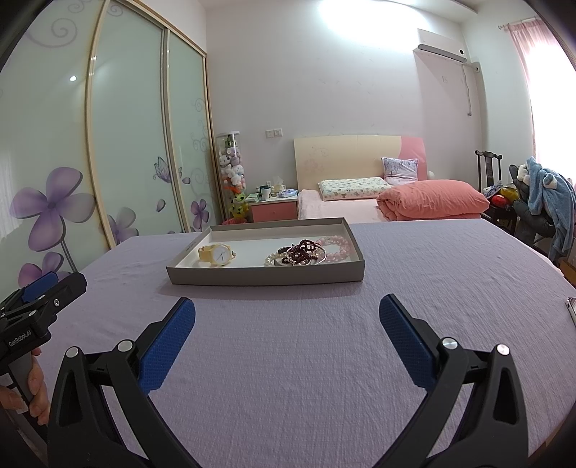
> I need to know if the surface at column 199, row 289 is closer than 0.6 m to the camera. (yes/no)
Yes
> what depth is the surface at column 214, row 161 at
Approx. 2.27 m
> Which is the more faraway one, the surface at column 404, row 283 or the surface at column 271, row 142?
The surface at column 271, row 142
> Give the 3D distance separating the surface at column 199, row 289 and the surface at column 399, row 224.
Approx. 0.47 m
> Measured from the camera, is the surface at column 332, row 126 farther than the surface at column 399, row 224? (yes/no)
Yes
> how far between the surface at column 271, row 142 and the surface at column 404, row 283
Approx. 2.20 m
